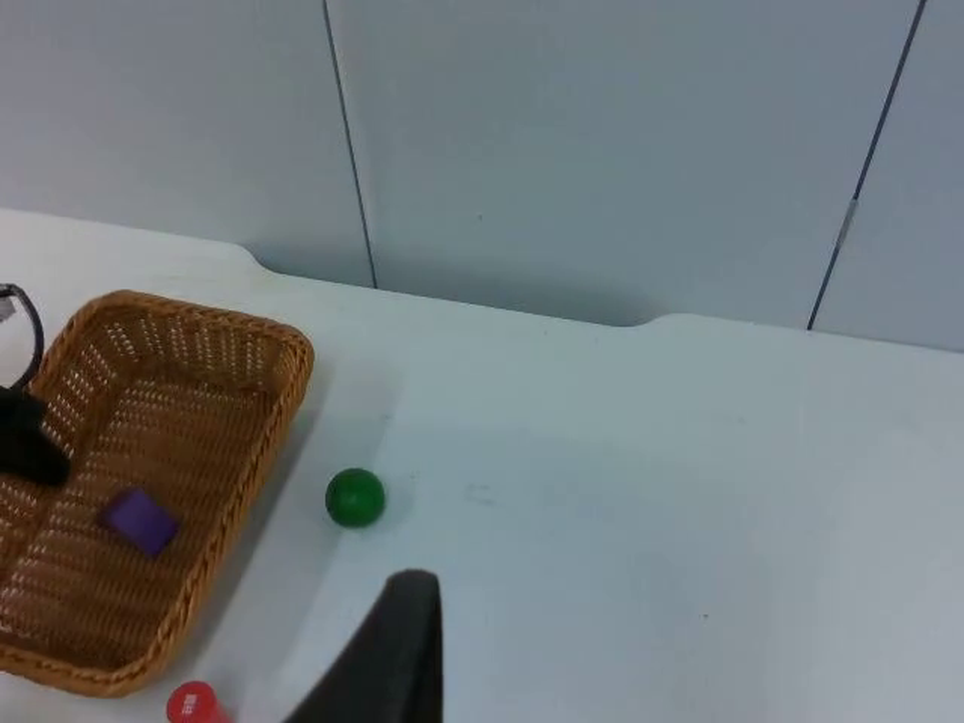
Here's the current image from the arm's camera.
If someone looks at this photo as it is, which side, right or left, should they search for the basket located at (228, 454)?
left
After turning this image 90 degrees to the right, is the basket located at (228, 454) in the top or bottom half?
top
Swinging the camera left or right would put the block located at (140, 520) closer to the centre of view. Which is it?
left
